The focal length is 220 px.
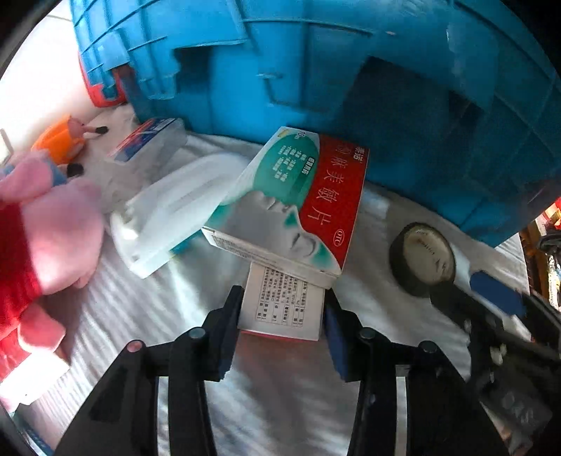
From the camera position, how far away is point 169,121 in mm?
185

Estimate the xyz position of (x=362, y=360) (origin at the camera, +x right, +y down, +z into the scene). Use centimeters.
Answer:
(3.0, 4.5, 6.6)

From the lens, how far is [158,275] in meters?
0.130

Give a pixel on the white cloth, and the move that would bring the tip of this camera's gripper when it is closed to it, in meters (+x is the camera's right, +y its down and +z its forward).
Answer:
(281,403), offset (0.001, 0.058, -0.037)

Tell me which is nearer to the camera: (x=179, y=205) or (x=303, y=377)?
(x=303, y=377)

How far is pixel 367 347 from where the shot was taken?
0.069 meters

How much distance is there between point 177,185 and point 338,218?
0.116 m

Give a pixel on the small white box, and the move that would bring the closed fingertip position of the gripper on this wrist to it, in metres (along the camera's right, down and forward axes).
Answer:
(282, 302), offset (0.002, -0.004, -0.031)

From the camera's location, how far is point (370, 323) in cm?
11.8

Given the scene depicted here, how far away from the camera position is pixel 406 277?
0.126m

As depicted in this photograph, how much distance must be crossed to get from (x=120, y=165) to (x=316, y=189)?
0.580 feet

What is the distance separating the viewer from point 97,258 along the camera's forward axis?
123mm

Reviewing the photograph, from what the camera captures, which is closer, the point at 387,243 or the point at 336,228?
the point at 336,228

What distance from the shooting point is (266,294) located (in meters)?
0.104

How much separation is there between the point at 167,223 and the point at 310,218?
0.296ft

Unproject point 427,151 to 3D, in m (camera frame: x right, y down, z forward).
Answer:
(0.107, -0.063, 0.121)

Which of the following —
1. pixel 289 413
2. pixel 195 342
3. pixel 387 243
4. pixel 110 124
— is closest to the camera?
pixel 195 342

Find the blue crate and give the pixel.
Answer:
[351,87]

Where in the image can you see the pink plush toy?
(53,238)

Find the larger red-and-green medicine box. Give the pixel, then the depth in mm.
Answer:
[291,200], 111 mm

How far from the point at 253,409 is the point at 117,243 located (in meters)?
0.135

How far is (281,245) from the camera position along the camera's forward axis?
98 millimetres
